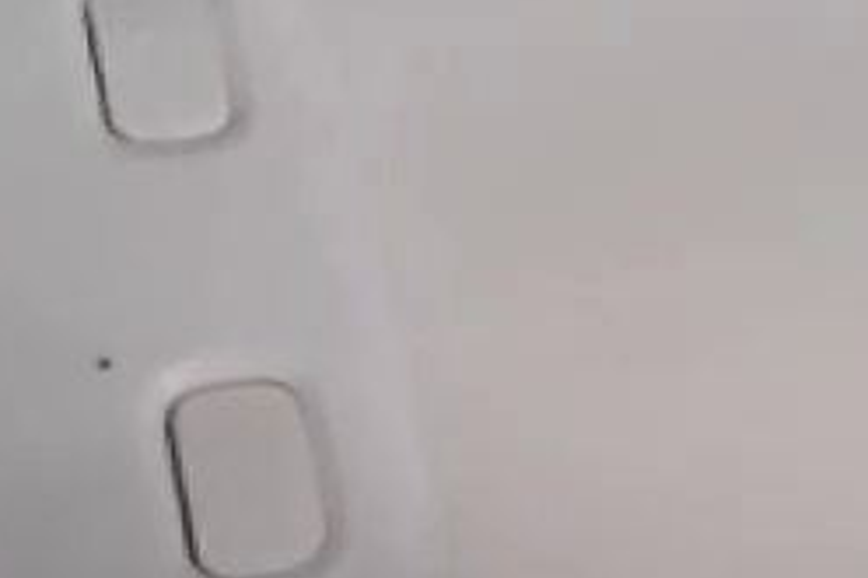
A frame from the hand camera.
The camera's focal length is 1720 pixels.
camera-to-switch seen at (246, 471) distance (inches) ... 6
